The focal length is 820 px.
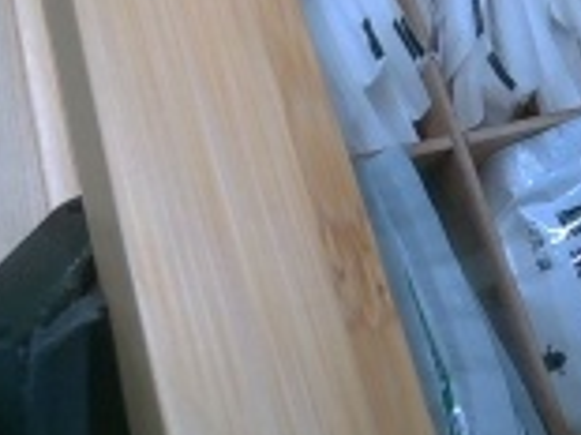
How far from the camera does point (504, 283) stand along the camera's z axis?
155 millimetres

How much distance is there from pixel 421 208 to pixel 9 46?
14.6 centimetres

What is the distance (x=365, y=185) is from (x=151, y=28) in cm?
7.8

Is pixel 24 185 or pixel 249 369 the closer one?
pixel 249 369

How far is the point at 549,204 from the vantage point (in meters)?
0.169

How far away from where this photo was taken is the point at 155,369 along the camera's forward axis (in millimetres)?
73

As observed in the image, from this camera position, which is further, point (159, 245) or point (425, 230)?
point (425, 230)

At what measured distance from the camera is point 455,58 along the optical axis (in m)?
0.172

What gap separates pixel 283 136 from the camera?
3.32 inches

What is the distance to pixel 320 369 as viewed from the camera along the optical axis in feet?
0.257

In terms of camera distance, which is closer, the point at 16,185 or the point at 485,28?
the point at 485,28

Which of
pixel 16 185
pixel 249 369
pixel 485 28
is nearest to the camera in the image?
pixel 249 369

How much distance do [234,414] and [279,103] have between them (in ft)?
0.104

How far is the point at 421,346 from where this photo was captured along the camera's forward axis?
0.492ft

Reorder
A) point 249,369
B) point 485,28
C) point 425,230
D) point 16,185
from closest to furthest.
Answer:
1. point 249,369
2. point 425,230
3. point 485,28
4. point 16,185

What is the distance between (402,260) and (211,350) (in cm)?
8.3

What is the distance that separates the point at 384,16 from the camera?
0.554ft

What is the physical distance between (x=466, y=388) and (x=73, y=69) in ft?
0.312

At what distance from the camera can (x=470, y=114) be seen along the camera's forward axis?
0.169 m

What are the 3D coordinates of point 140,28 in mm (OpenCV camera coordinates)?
(-15, -19, 83)

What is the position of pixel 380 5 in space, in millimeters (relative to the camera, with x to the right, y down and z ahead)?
(19, -45, 169)

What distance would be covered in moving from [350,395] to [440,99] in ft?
0.329

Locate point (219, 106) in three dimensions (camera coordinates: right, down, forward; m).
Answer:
(-0.007, -0.011, 0.083)
